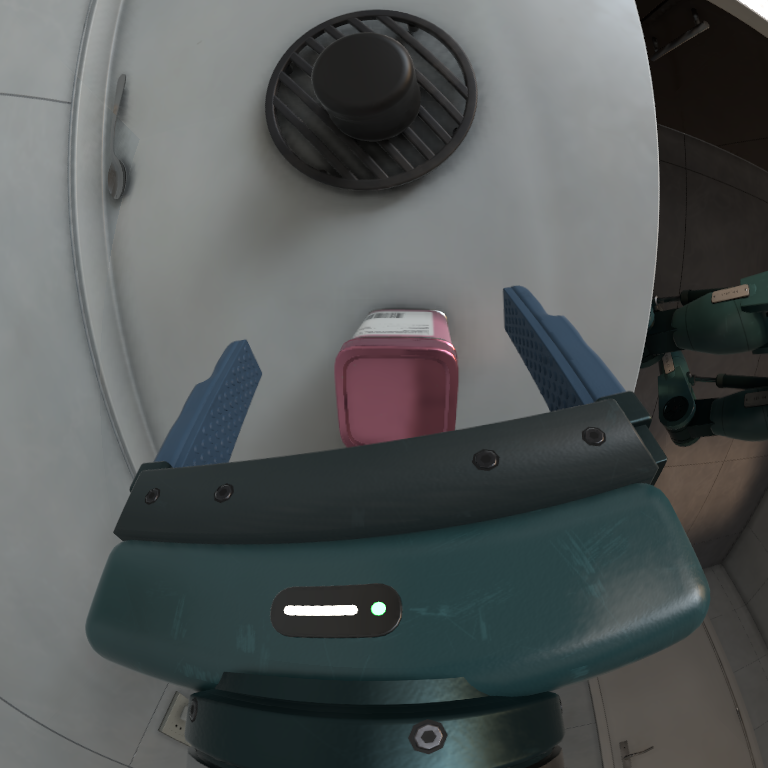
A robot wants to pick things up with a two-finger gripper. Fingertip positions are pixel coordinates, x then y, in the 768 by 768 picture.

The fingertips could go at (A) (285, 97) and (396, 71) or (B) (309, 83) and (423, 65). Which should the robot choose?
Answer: B

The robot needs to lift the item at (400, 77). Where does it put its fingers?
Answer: [[307, 85], [425, 66]]

